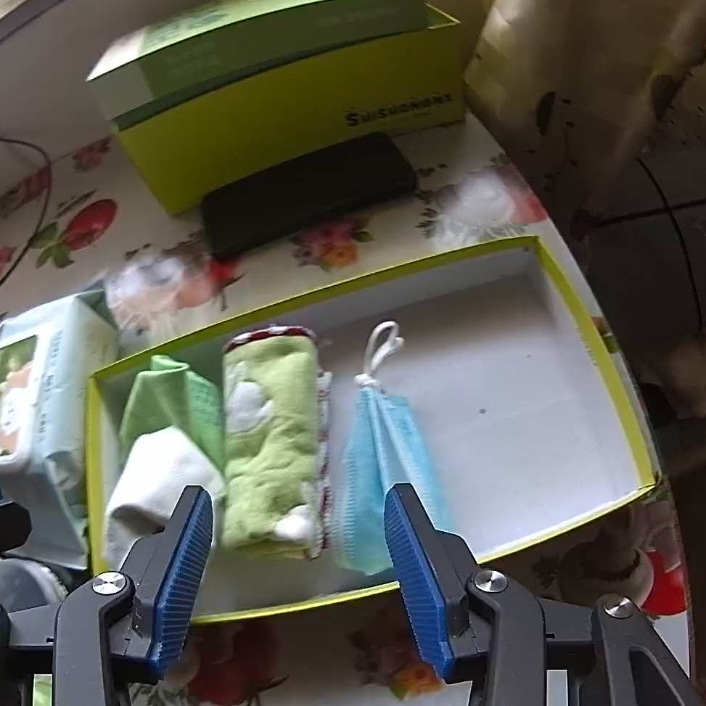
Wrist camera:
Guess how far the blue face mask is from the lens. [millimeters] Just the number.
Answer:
195
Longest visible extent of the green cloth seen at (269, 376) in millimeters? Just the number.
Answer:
106
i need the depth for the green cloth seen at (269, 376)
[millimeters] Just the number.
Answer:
216
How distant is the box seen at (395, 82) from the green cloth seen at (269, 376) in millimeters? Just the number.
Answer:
252
